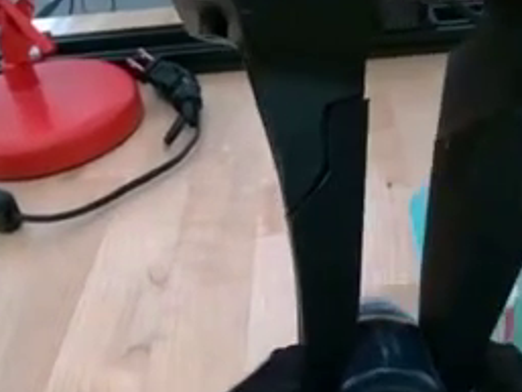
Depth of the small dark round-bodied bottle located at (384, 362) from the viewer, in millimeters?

96 mm

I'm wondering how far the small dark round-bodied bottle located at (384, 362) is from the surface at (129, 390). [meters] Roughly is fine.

0.23 m

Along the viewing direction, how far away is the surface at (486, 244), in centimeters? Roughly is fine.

10 cm

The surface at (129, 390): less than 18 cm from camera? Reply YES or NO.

NO

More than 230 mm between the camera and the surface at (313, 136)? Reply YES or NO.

NO

